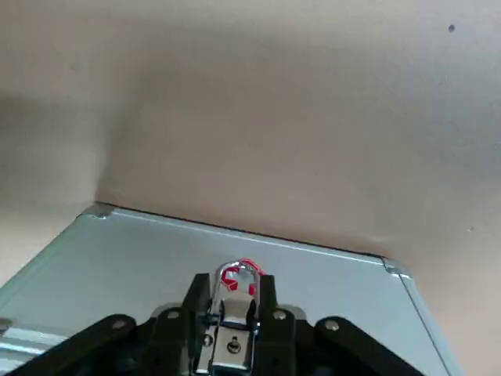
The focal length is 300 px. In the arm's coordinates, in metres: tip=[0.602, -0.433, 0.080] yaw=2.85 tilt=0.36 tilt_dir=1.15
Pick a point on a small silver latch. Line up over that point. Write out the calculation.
Small silver latch: pixel (232, 345)
Where the gripper would land: (247, 208)
Gap right in the picture ~ 0.000 m
Gap up in the picture ~ -0.010 m
Picture right, in the arm's axes = (cos(yaw), sin(yaw)) = (cos(2.85), sin(2.85)) = (-0.958, 0.287)
Picture up, in the arm's axes = (-sin(yaw), cos(yaw)) = (-0.287, -0.958)
Move = gap right * picture right + gap up * picture up = 0.000 * (-0.958, 0.287) + (-0.010) * (-0.287, -0.958) = (0.003, 0.010) m
Target = tip + move = (0.602, -0.433) + (0.003, 0.010) = (0.605, -0.423) m
Distance to move = sqrt(0.003**2 + 0.010**2) = 0.010 m
Lined up before moving (within 0.02 m)? 0.010 < 0.02, so yes
